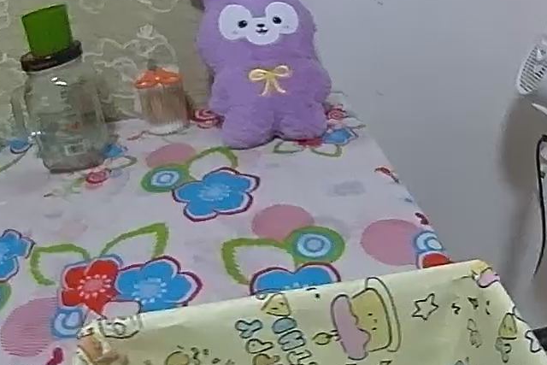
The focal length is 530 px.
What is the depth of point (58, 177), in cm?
58.1
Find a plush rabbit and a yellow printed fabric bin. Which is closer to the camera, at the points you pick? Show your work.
Plush rabbit: at (273, 86), depth ≈ 55.4 cm
Yellow printed fabric bin: at (263, 356), depth ≈ 24.4 cm
Comparison: 24.4 < 55.4
Answer: yellow printed fabric bin
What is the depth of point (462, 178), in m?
0.81
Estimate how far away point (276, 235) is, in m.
0.44
